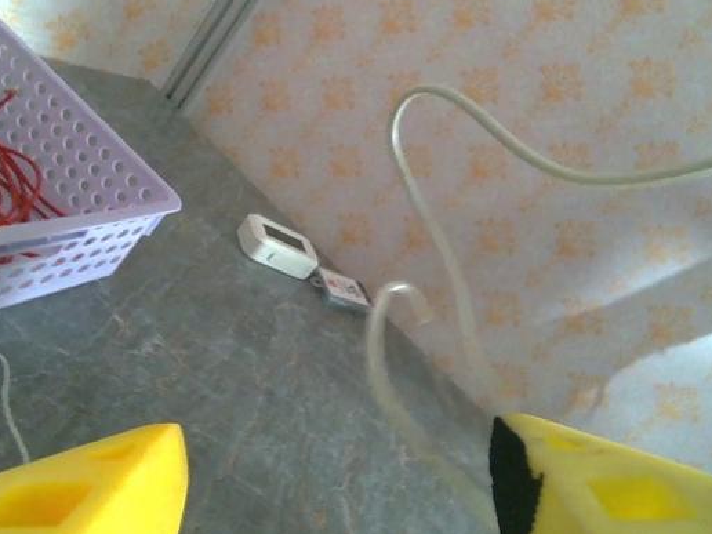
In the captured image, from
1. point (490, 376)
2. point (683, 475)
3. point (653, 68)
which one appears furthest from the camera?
point (490, 376)

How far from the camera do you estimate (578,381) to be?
2.245ft

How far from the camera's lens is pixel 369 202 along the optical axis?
739 millimetres

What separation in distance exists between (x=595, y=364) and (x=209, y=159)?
0.544 metres

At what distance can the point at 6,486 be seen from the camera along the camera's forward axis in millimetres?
69

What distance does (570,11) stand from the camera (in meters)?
0.622

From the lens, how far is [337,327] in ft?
1.908

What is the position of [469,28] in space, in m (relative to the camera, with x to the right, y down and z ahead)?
(0.140, -0.295, 0.661)

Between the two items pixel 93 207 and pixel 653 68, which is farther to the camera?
pixel 653 68

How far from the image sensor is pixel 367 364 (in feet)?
1.860

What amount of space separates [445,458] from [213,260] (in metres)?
0.293

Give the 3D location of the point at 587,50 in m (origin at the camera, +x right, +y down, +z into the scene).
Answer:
(0.267, -0.251, 0.623)

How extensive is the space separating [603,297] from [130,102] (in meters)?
0.621

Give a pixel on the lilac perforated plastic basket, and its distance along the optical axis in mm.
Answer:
[68, 243], 295 mm

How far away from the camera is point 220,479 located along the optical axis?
333 mm

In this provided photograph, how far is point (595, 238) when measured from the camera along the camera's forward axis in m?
0.654

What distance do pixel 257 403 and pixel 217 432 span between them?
0.172 feet

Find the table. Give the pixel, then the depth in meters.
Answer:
(220, 367), 0.407 meters

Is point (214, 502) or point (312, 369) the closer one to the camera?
point (214, 502)
